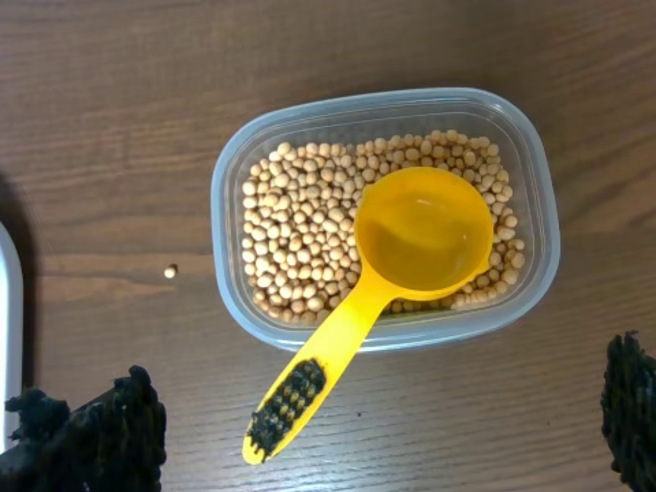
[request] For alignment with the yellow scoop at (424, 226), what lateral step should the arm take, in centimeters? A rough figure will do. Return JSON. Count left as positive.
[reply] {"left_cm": -3}
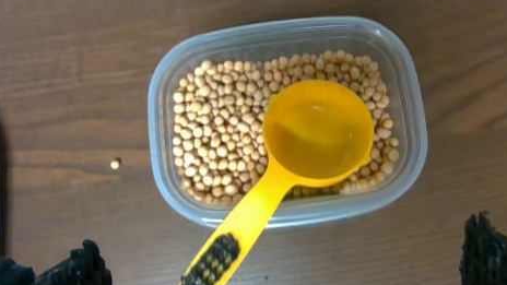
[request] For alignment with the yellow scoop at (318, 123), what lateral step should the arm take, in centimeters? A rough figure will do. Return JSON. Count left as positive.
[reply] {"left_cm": -3}
